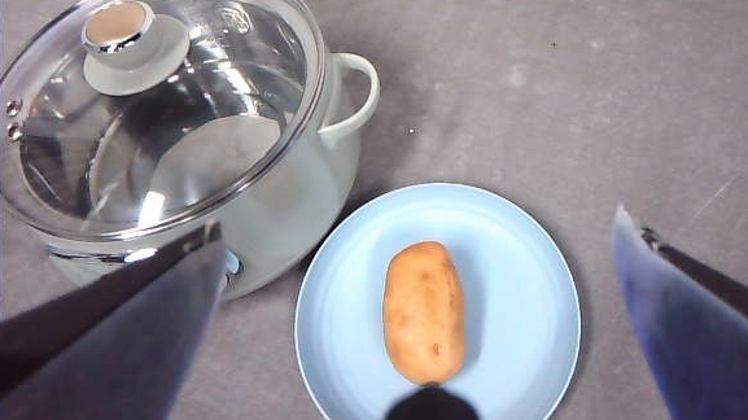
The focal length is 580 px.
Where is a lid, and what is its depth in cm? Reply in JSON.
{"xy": [157, 131], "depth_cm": 50.4}
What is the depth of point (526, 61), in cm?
56.3
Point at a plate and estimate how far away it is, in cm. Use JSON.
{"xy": [514, 366], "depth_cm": 7.2}
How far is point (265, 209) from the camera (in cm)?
38.0
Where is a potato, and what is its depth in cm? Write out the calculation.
Position in the image: (421, 294)
Endpoints: (421, 243), (425, 384)
Apparent size = √((425 - 421)² + (384 - 243)²) = 141 px
True size ≈ 9.0 cm
Distance = focal length × true size / apparent size = 580 × 9.0 / 141 = 37.0 cm
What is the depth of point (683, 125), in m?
0.503
